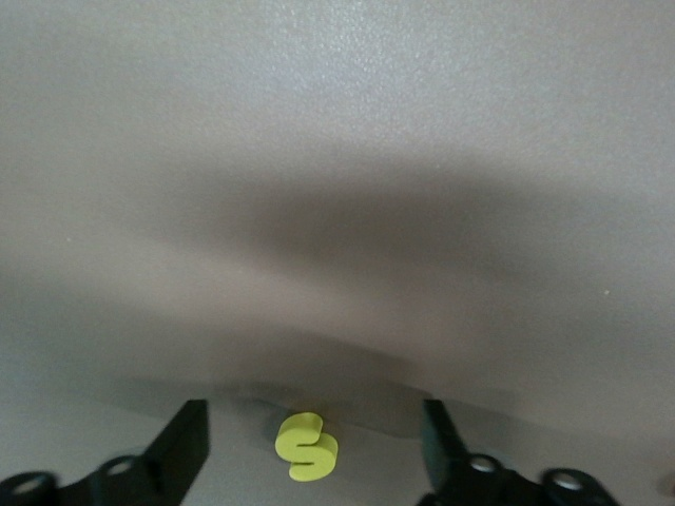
Query: Which one is farther, camera-wise: point x=449, y=59 or point x=18, y=363?
Result: Point x=18, y=363
Query: Tell me the distance between point x=449, y=59 and point x=266, y=99. Answer in centimeters. Roughly is fine.
Result: About 5 centimetres
Query: Please tell me the depth of point x=172, y=428 as seen from the camera. Answer in centimeters. Roughly is fine.
Result: About 13 centimetres
